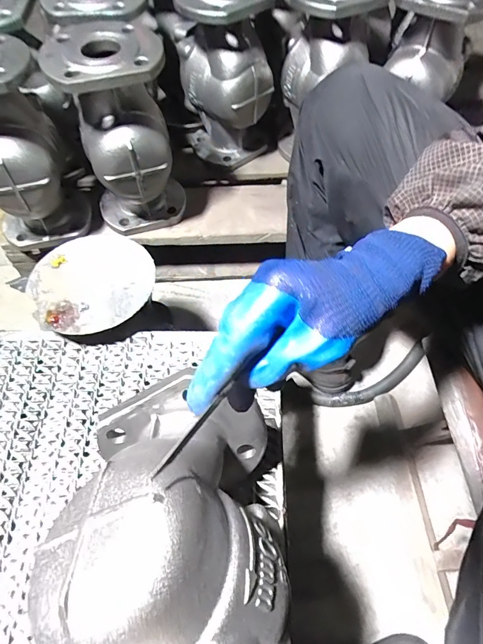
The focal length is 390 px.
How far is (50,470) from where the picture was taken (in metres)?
0.434

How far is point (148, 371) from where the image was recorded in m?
0.498

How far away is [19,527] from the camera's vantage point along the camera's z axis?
1.328 ft

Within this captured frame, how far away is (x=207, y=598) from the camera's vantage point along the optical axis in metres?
0.216

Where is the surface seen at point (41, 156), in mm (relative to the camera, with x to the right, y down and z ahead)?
(-288, -238, 555)

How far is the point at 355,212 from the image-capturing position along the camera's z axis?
0.430 metres

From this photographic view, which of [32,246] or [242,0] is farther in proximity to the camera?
[32,246]

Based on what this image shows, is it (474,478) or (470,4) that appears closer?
(474,478)

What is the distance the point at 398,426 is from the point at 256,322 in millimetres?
495

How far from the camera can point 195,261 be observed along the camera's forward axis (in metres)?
0.806

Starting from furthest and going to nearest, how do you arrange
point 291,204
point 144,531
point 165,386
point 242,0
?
point 242,0, point 291,204, point 165,386, point 144,531

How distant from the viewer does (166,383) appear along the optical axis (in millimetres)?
340

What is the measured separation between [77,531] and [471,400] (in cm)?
40.8

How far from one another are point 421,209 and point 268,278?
0.137 meters

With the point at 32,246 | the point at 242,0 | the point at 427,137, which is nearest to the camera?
the point at 427,137

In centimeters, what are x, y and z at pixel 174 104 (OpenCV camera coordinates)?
(-14.8, -48.2, 85.4)

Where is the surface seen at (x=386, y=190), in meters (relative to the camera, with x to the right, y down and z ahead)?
(0.152, -0.138, 0.406)

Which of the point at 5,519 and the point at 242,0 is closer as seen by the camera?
the point at 5,519

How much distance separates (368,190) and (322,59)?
1.294 feet

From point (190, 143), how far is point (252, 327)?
28.36 inches

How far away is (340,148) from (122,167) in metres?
0.332

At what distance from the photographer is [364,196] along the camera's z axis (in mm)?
416

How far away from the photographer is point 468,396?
0.434m
